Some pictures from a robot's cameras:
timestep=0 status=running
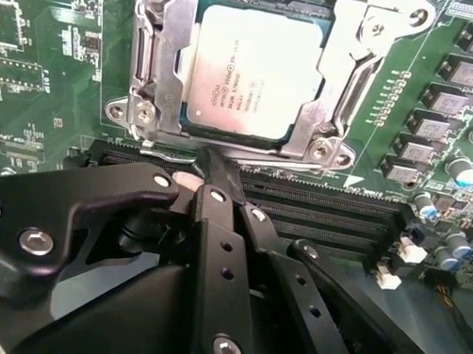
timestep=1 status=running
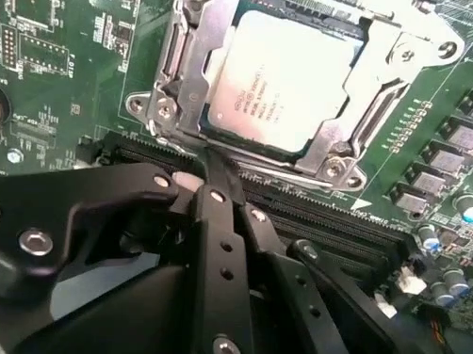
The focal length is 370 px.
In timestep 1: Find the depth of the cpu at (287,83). Approx. 129 millimeters
